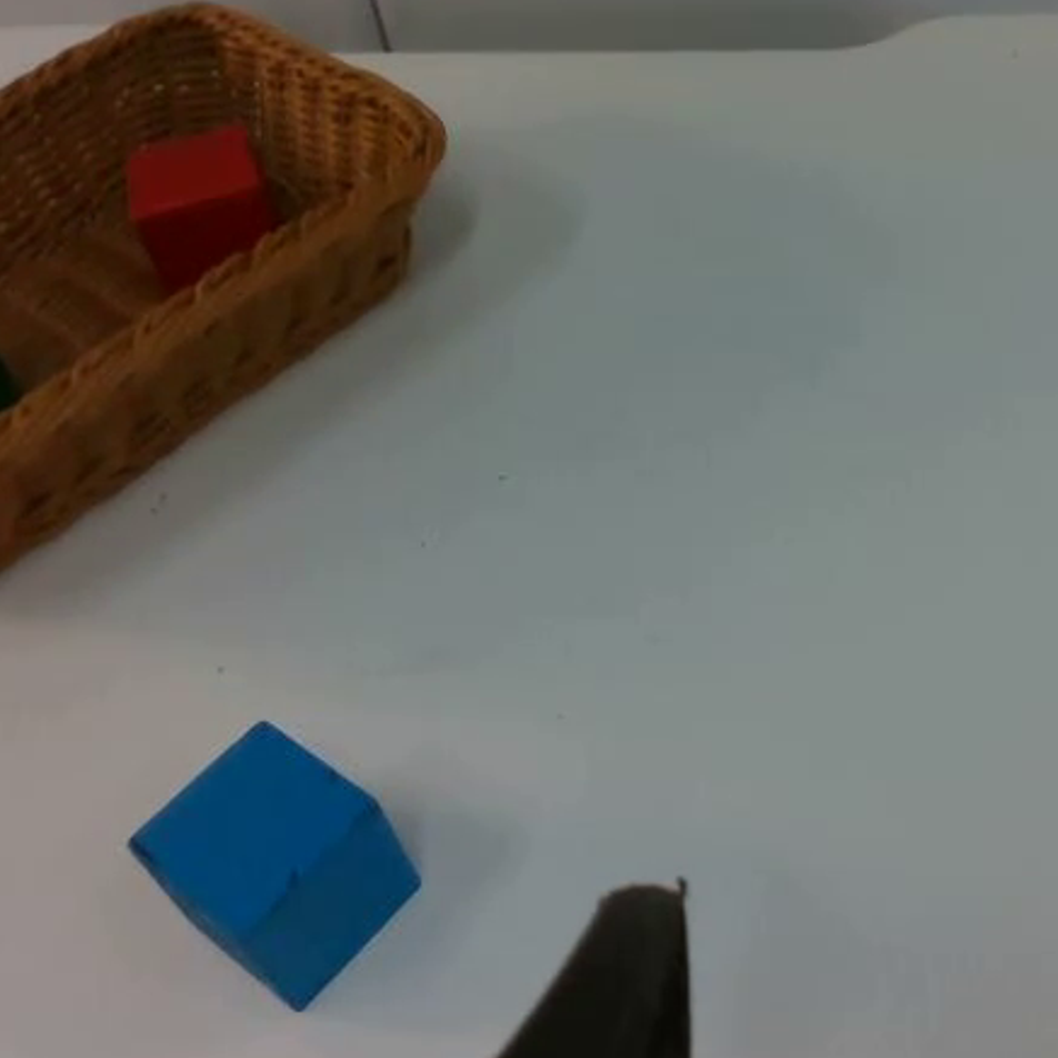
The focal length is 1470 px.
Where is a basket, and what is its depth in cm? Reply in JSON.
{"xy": [245, 294], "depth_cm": 53.1}
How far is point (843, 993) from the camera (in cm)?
40.7
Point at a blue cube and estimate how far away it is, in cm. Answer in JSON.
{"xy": [274, 860], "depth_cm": 39.2}
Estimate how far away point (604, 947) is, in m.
0.104
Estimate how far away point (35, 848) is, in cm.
46.1
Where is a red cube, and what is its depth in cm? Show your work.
Position in the image: (202, 202)
Opposite edges: (136, 230), (260, 168)
Span in the image = √((260 - 136)² + (230 - 168)²) = 139 px
Physical span ≈ 5.2 cm
Distance from the camera = focal length · physical span / span in the image = 1470 · 5.2 / 139 = 55.0 cm
